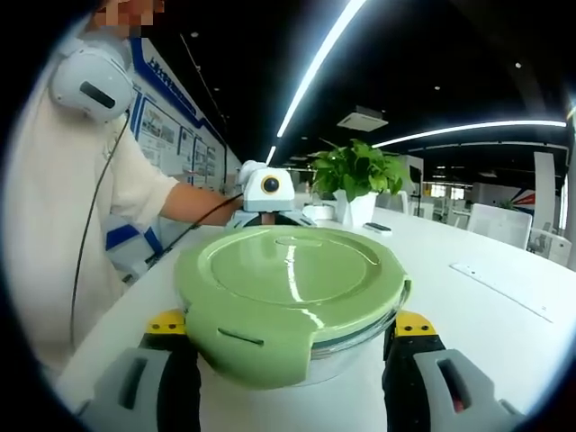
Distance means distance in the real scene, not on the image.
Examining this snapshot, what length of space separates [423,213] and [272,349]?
463.4 cm

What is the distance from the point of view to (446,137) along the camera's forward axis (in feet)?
10.93

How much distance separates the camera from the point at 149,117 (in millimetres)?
1470

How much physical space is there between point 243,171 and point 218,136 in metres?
5.67

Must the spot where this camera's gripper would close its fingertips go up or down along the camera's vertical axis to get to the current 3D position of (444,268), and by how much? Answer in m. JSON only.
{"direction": "down", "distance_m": 0.038}

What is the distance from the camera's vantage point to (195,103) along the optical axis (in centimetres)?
283.9

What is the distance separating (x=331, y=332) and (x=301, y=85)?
346.7 centimetres

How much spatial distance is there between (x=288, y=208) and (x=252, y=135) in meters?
6.04

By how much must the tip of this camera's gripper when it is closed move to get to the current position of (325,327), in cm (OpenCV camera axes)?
(-0.1, -1.7, -6.5)

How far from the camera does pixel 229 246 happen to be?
0.14 metres

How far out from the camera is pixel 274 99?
135.94 inches

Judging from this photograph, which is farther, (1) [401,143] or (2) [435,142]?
(1) [401,143]

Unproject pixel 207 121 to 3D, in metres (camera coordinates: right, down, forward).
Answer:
(-2.163, -2.444, 3.797)

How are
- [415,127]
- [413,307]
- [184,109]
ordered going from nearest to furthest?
[413,307] → [184,109] → [415,127]

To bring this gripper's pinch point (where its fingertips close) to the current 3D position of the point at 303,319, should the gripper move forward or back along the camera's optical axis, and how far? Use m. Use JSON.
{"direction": "back", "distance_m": 0.062}

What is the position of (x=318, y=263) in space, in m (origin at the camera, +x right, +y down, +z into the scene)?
(0.015, 0.029, 0.133)

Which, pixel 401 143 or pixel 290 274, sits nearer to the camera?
pixel 290 274

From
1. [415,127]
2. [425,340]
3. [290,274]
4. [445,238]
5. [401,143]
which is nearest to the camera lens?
[425,340]

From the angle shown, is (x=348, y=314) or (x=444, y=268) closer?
(x=348, y=314)

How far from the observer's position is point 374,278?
0.316 feet

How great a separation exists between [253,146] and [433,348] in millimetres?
6730

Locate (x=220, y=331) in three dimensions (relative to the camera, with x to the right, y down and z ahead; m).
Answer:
(-0.030, 0.042, 0.061)

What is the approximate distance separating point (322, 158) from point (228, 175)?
6.06 metres

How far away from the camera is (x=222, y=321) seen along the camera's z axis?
63 mm

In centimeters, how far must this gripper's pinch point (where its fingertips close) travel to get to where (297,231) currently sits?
6.7

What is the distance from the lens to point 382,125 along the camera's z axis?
12.050ft

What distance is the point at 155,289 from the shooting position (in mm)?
195
